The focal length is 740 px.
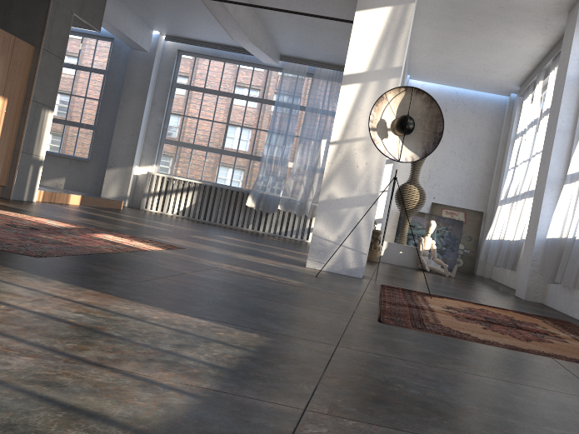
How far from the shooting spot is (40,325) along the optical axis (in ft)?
7.74

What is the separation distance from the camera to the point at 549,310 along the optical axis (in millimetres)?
8102

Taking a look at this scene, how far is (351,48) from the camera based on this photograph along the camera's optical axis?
7566 millimetres

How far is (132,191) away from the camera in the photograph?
1701 centimetres

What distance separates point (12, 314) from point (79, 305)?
0.41m

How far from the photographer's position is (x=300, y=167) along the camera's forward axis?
16.2 meters

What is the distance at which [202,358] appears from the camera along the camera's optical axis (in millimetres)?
2299

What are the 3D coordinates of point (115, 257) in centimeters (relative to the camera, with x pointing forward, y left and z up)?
(489, 113, -26)

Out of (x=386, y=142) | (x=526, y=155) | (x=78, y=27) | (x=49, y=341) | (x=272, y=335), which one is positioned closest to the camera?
(x=49, y=341)

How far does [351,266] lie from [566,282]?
214 centimetres

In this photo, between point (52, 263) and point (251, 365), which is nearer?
point (251, 365)

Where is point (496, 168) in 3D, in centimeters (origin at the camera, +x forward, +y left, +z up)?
(1564, -447, 104)

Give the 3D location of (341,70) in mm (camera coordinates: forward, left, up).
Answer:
(16233, -1160, 3243)

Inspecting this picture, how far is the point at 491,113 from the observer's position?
52.7 ft

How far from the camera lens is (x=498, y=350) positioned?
3.81 m

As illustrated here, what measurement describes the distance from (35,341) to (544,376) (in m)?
2.15

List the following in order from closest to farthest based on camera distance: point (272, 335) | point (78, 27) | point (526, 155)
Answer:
point (272, 335), point (78, 27), point (526, 155)

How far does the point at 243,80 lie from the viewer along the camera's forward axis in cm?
1681

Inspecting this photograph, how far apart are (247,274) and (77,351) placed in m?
3.40

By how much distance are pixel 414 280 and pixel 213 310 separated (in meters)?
5.94

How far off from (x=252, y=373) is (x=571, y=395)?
1.39 metres

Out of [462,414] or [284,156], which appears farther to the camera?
[284,156]

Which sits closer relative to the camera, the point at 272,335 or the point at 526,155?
the point at 272,335
